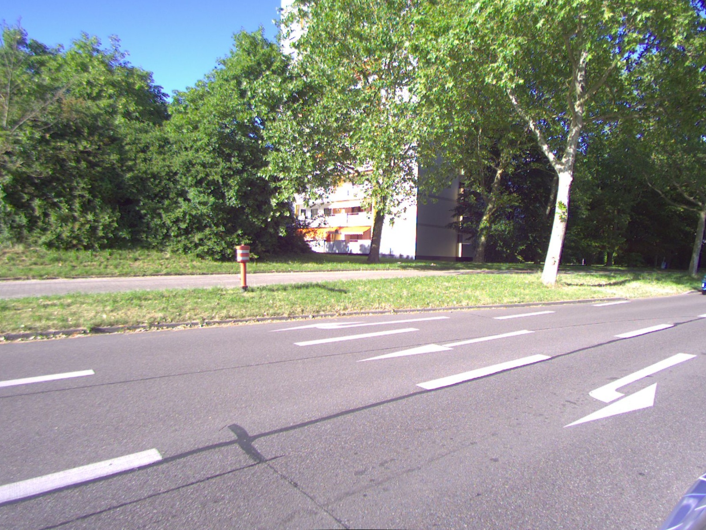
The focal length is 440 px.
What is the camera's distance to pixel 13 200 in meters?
16.1

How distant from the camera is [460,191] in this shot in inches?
1507

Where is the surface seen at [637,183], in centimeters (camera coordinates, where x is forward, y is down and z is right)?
(3764, -688, 2481)

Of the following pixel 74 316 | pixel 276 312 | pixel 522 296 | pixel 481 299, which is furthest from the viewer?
pixel 522 296

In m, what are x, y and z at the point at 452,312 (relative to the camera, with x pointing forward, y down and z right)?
(11.90, 1.26, 2.72)

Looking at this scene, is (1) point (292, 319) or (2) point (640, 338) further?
(1) point (292, 319)

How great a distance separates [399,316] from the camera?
433 inches

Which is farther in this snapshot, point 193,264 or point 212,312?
point 193,264

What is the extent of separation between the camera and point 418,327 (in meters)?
9.40

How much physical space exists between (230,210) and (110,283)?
293 inches

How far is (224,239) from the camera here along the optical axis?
18662 mm

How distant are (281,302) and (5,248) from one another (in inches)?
425

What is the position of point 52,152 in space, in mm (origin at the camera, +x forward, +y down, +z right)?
(16183, -3971, -10964)

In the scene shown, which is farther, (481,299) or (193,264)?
(193,264)

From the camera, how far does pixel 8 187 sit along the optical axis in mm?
16132

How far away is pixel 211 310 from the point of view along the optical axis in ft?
32.3

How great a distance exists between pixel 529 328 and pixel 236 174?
46.0 ft

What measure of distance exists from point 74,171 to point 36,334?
11.5 m

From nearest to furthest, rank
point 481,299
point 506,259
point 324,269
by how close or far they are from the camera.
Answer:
point 481,299 < point 324,269 < point 506,259

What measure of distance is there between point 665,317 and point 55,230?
782 inches

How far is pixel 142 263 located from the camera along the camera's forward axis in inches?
640

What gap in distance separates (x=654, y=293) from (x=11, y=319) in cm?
2246

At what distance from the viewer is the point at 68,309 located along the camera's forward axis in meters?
8.82
